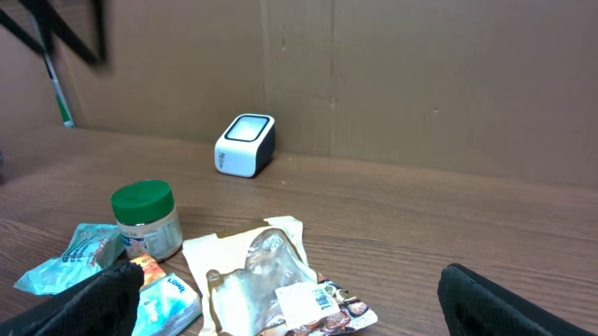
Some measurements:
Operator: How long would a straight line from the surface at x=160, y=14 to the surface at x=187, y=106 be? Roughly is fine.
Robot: 21 cm
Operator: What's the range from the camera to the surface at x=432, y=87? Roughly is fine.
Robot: 54 cm
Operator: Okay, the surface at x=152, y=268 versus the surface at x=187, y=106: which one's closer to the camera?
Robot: The surface at x=152, y=268
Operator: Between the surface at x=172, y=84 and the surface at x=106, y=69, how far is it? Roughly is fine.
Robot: 24 cm
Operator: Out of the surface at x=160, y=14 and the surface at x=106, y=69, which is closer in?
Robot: The surface at x=160, y=14
